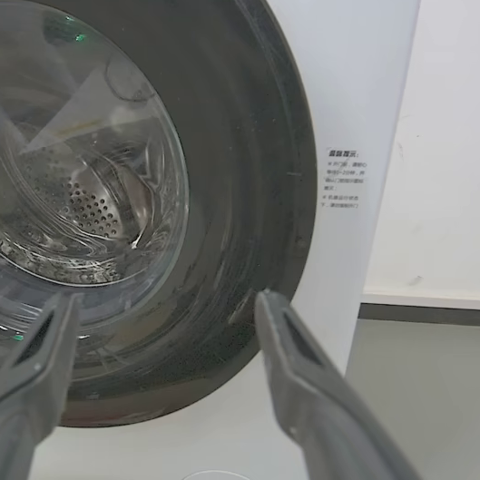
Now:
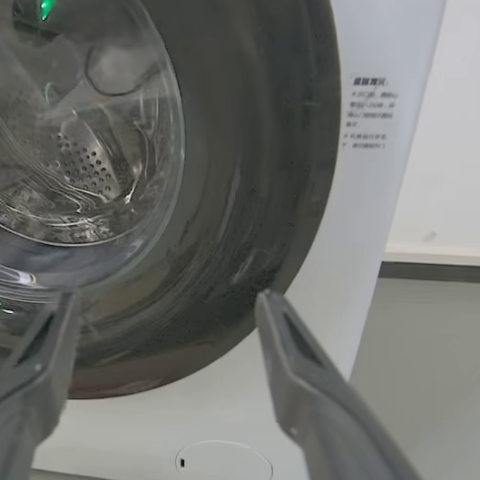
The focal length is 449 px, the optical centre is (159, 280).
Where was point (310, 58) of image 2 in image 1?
[291, 137]
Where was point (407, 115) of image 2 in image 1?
[376, 180]
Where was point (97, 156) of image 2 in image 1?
[105, 203]
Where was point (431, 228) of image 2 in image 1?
[418, 272]
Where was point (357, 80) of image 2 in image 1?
[331, 152]
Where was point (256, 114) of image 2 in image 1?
[248, 180]
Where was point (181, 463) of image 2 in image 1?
out of view
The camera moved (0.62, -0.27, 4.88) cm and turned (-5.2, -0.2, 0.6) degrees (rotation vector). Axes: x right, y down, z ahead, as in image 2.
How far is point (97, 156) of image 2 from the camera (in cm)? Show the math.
Match in image 1: (105, 203)
Lens distortion: small
With the camera's turn undone = (105, 203) rotated by (5.2, 0.2, -0.6) degrees = (104, 161)
Shift in x = 104 - 97 = 7 px, too small to triangulate
Estimated depth ≈ 39.5 cm
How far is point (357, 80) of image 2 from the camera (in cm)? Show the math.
Match in image 1: (331, 152)
Lens distortion: small
With the camera's turn undone = (331, 152) rotated by (5.2, 0.2, -0.6) degrees = (337, 105)
Shift in y = 105 - 80 = 25 px
Pixels from centre = 105 - 280 = -175 px
Depth = (focal length × move down - pixels from centre × move ahead) / shift = (449 × (-0.27) - (-175) × 4.88) / 25 = (-121.23 - (-854)) / 25 = 732.77 / 25 = 29.3 cm
